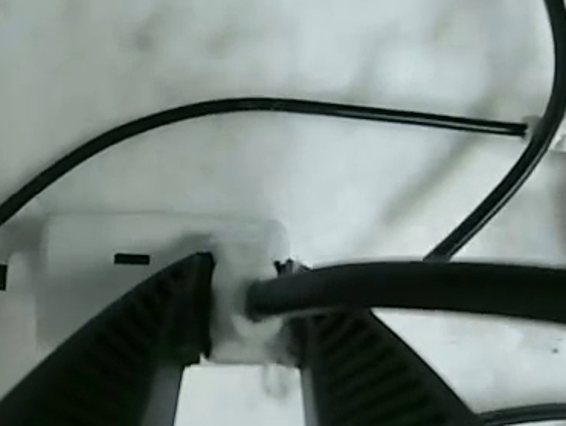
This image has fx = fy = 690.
- What's the z-distance of the white two-prong plug near x=240, y=318 from the camera?
Options: 0.123 m | 0.194 m
- 0.123 m
- If you measured straight from the white two-prong plug near x=240, y=318 to the white outlet block near x=104, y=261 with a ruler, what would you get?
Options: 0.018 m | 0.039 m
- 0.039 m
- What depth does the camera see the spot at x=505, y=422 at?
Options: 0.161 m | 0.044 m | 0.023 m | 0.084 m
- 0.161 m
